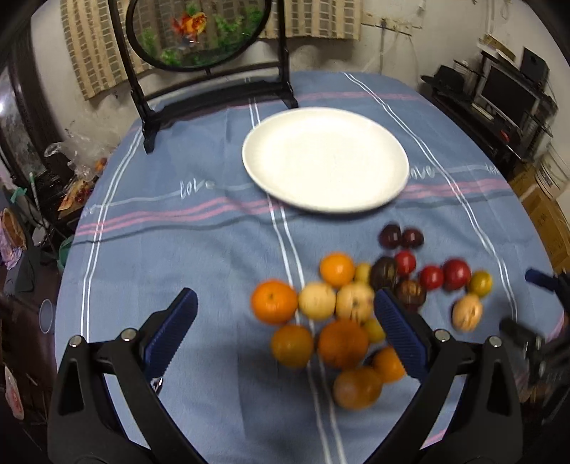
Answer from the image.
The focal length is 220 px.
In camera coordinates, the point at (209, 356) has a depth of one hundred eighty-three millimetres.
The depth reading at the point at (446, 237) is two hundred forty-three millimetres.
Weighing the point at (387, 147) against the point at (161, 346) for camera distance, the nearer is the point at (161, 346).
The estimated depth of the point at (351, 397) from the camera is one hundred thirty-four millimetres.
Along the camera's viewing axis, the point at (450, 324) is one hundred eighty millimetres out.
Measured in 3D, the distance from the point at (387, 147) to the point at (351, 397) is three hundred fifty-three millimetres.
